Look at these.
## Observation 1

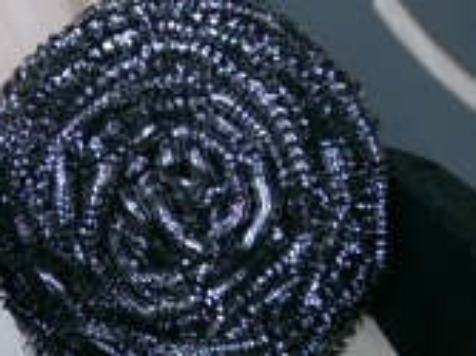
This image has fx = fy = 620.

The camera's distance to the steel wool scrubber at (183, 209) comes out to 6.9cm.
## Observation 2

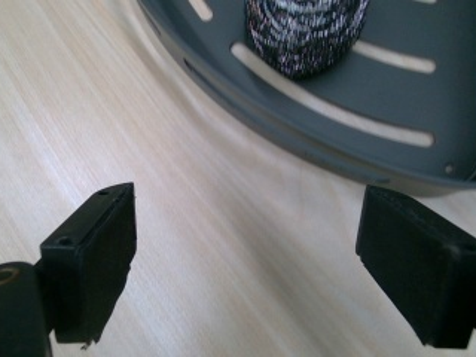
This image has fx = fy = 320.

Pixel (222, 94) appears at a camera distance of 16.6cm.
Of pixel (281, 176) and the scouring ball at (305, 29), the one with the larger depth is pixel (281, 176).
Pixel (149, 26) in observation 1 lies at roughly 7.3cm from the camera.
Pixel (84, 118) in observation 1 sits 7.1cm from the camera.
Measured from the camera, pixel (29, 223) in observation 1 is 7.0cm away.
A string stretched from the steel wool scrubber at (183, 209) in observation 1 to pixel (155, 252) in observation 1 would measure 0.6cm.
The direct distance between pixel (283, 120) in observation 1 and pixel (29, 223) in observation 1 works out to 3.1cm.
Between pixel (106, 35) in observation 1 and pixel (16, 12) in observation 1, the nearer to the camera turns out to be pixel (106, 35) in observation 1.
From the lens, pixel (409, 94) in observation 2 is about 17.7cm away.
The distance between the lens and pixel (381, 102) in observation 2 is 17.7cm.
